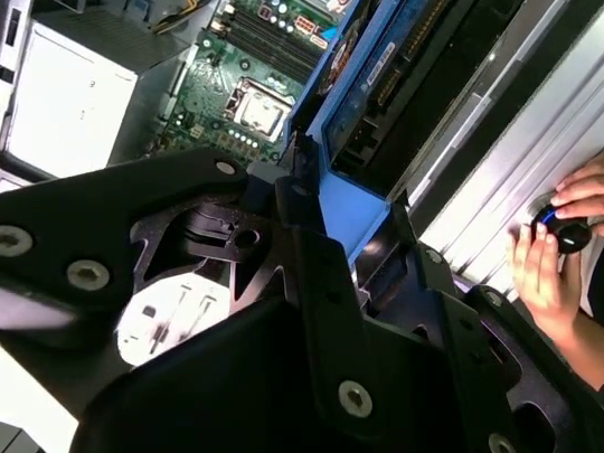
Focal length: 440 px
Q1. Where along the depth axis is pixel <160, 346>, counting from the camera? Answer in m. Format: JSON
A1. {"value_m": 0.657}

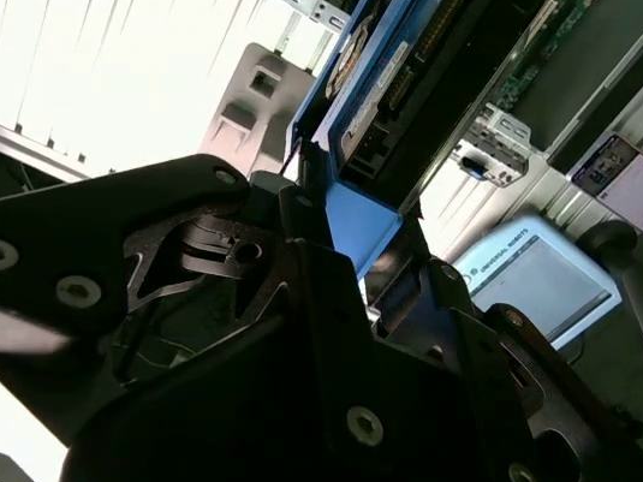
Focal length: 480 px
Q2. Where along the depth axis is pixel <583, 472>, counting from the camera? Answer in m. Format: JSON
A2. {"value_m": 0.094}

